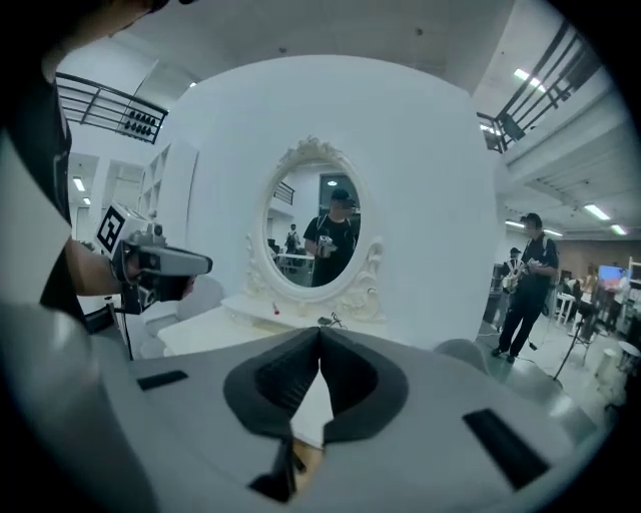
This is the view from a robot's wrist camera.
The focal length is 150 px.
Prompt: How far back from the lens is the spot at 292,238?
Response: 686mm

Prompt: Ranking the spot at 312,131 and the spot at 422,279 by distance from the camera, which comes out farther?
Response: The spot at 312,131

Prompt: Is it more than 1000mm from the camera to the spot at 372,304? Answer yes or no.
Response: No

Prompt: What's the camera's distance to the spot at 305,172?
Response: 631mm

Prompt: Tell me whether the spot at 188,309 is closer to the camera than the spot at 430,287. Answer yes or no.
Response: No

